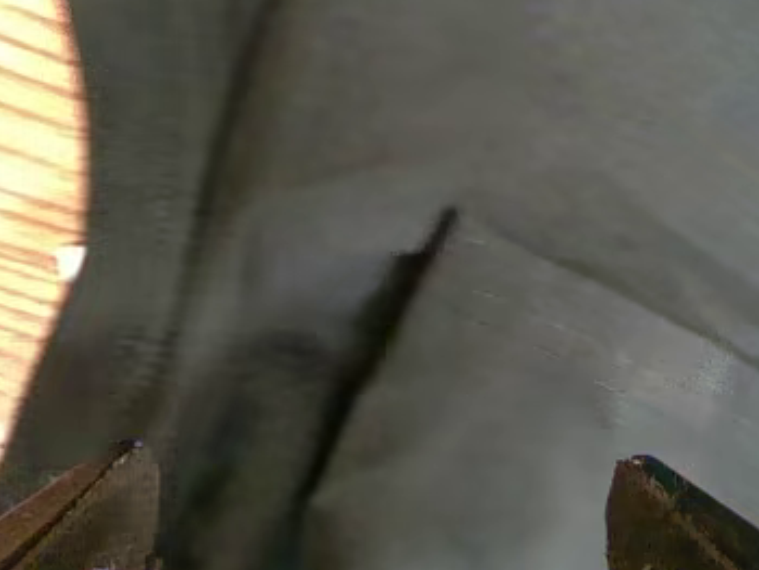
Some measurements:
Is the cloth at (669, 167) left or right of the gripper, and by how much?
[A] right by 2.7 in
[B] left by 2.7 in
A
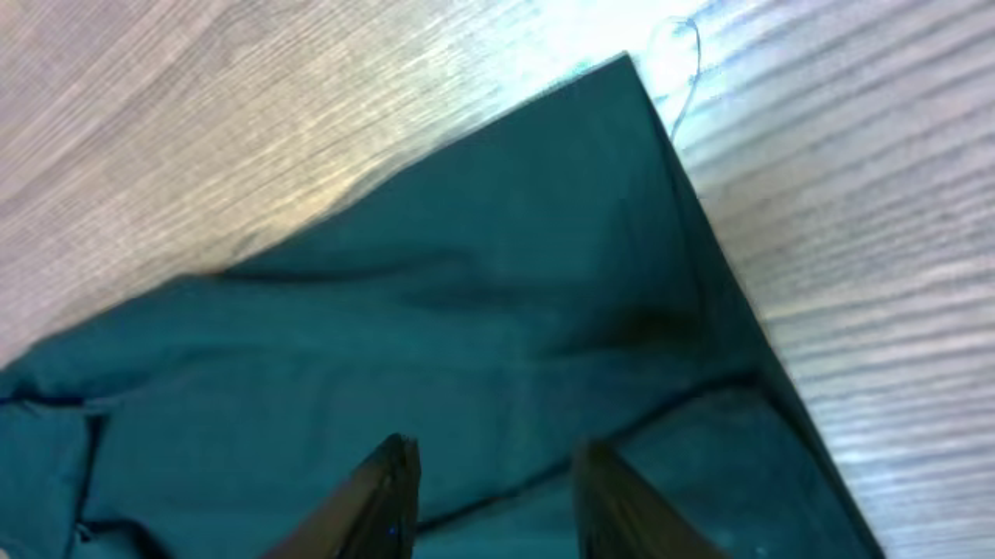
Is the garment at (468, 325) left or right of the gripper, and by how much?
Left by 0.5 in
